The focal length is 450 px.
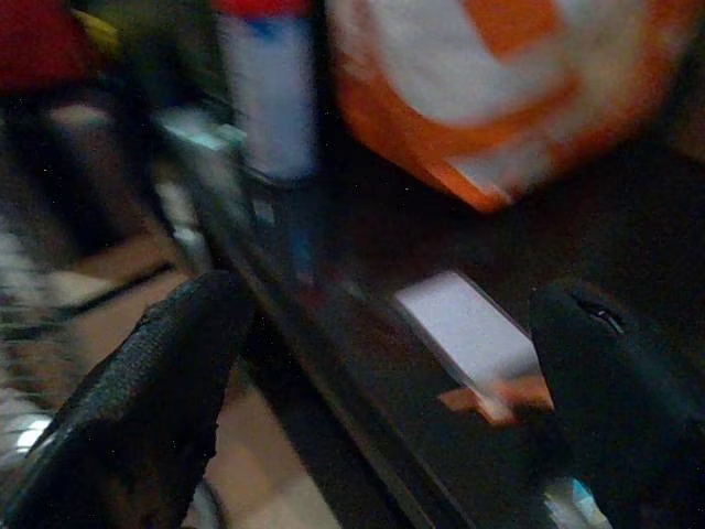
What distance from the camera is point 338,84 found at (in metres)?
0.400

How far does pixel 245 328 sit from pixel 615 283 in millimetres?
320

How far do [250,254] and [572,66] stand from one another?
0.297m

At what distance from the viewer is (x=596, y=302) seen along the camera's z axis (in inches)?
3.24

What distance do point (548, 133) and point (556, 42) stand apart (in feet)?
0.252

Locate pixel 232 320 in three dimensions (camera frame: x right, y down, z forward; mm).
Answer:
(-25, 11, 91)

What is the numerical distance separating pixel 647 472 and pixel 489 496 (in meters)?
0.196

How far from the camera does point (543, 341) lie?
92 millimetres

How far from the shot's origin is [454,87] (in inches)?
12.18

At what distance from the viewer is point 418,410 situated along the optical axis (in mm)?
268

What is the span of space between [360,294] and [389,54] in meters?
0.174

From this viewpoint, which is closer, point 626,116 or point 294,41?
point 294,41

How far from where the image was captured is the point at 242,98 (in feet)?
1.247

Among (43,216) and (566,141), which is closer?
(566,141)

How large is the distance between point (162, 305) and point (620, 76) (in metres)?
0.399

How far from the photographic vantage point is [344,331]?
1.030 feet

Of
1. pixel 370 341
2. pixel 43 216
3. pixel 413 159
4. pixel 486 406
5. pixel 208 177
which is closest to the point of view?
pixel 486 406

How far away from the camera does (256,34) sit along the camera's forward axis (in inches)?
12.90

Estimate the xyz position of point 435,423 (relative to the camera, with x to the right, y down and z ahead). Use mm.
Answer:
(47, 92, 262)

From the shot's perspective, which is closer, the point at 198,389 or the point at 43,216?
the point at 198,389

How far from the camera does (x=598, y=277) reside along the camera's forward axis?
33.7 cm

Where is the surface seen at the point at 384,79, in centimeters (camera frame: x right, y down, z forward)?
(2.3, -13.9, 33.4)

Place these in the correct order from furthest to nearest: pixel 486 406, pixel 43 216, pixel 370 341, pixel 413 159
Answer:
pixel 43 216 > pixel 413 159 > pixel 370 341 > pixel 486 406
